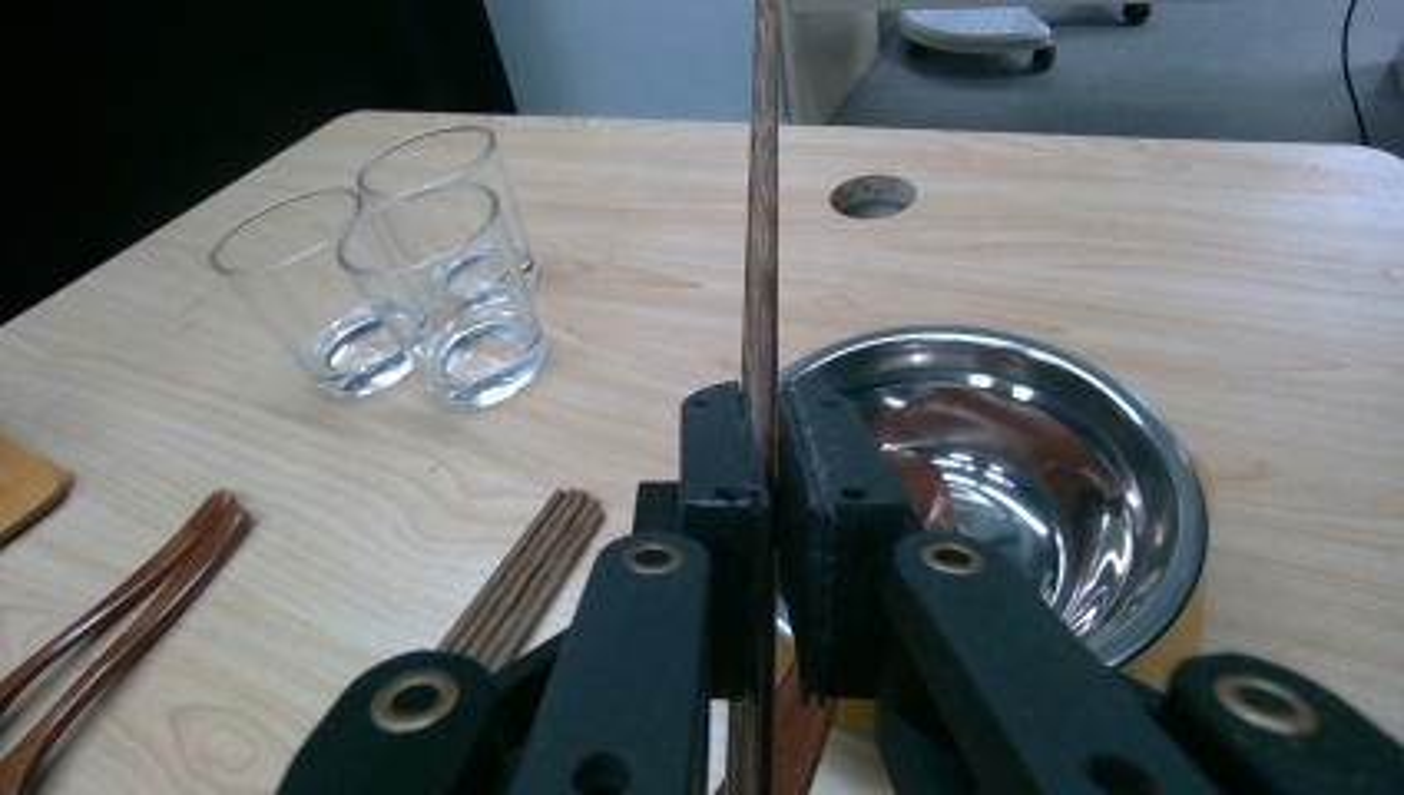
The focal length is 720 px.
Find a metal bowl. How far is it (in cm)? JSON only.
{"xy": [1061, 458], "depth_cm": 23.4}
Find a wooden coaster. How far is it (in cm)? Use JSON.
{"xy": [38, 481], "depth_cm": 36.1}
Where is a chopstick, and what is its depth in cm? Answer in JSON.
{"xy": [183, 568], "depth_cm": 30.2}
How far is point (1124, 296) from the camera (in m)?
0.32
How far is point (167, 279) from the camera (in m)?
0.52
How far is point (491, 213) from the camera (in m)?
0.31
